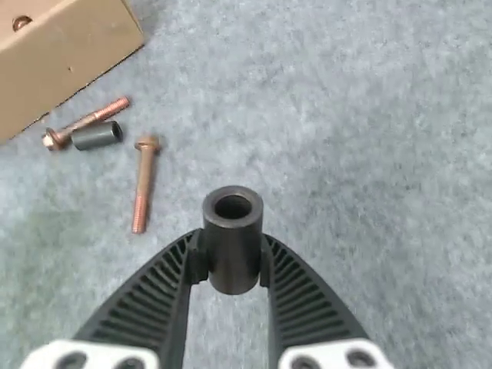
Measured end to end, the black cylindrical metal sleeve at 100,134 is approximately 3.8 cm.
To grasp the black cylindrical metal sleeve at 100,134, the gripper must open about 1.9 cm.
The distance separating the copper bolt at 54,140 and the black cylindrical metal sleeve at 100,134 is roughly 4.0 cm.
